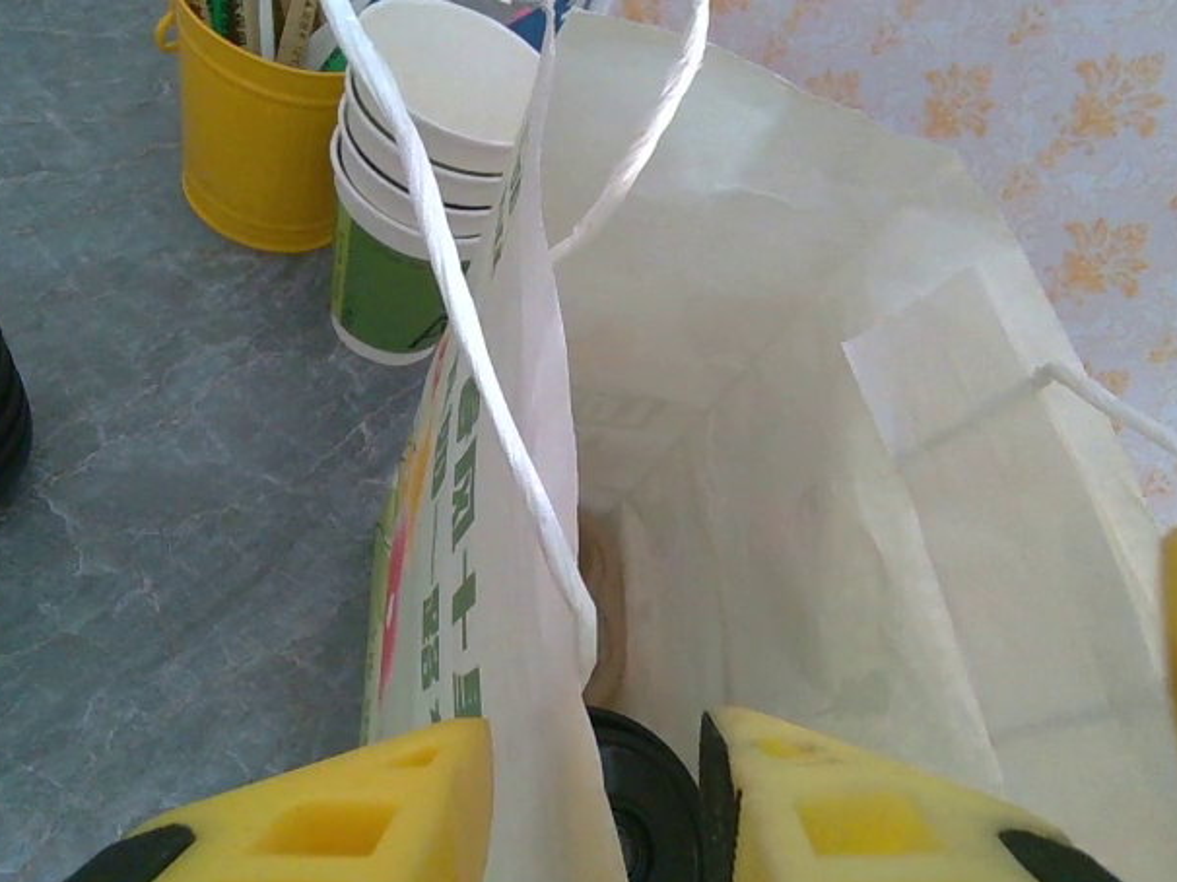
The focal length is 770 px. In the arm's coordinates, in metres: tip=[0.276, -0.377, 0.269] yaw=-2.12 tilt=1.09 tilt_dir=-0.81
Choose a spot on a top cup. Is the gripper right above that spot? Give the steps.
Top cup: pixel (463, 68)
Going straight down, the gripper lands at: (594, 750)
Gap right in the image ≈ -0.016 m
Gap up in the image ≈ 0.277 m
Image right, in the arm's axes = (cos(yaw), sin(yaw)) = (cos(-2.12), sin(-2.12)) = (-0.522, -0.853)
Image up, in the arm's axes = (-sin(yaw), cos(yaw)) = (0.853, -0.522)
Move = gap right × image right + gap up × image up = -0.016 × (-0.522, -0.853) + 0.277 × (0.853, -0.522) = (0.245, -0.131) m
Target = tip + move = (0.276, -0.377) + (0.245, -0.131) = (0.521, -0.508) m
Distance to move = √(0.245² + (-0.131)²) = 0.278 m
Lined up (within 0.02 m)? 0.278 ≥ 0.02, so no
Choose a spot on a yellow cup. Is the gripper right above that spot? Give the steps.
Yellow cup: pixel (255, 115)
Going straight down, the gripper lands at: (594, 750)
Gap right in the image ≈ -0.094 m
Gap up in the image ≈ 0.309 m
Image right, in the arm's axes = (cos(yaw), sin(yaw)) = (cos(-2.12), sin(-2.12)) = (-0.522, -0.853)
Image up, in the arm's axes = (-sin(yaw), cos(yaw)) = (0.853, -0.522)
Move = gap right × image right + gap up × image up = -0.094 × (-0.522, -0.853) + 0.309 × (0.853, -0.522) = (0.313, -0.081) m
Target = tip + move = (0.276, -0.377) + (0.313, -0.081) = (0.589, -0.458) m
Distance to move = √(0.313² + (-0.081)²) = 0.323 m
Lined up (within 0.02 m)? 0.323 ≥ 0.02, so no
